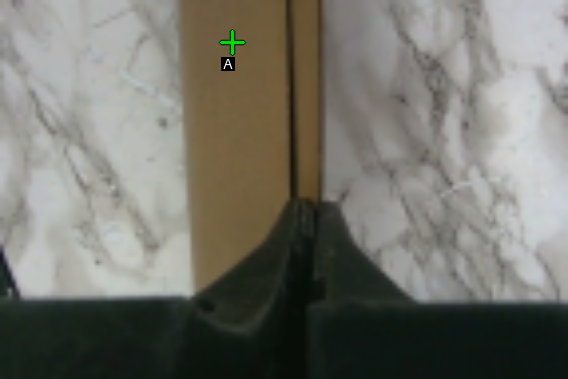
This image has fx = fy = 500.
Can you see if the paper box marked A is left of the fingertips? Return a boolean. True
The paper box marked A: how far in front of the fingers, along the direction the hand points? ~3.7 cm.
